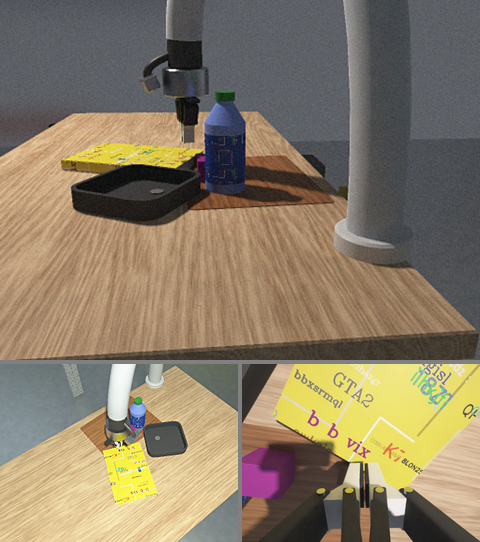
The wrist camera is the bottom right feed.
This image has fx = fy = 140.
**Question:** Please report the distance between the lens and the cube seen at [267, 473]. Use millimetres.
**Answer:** 122 millimetres

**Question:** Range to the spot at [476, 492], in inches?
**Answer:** 7 inches

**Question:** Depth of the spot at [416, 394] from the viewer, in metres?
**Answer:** 0.12 metres

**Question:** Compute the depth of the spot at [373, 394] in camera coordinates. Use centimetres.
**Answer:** 12 centimetres

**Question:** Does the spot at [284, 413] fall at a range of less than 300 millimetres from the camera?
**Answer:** yes

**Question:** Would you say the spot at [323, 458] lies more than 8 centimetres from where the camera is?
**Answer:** yes

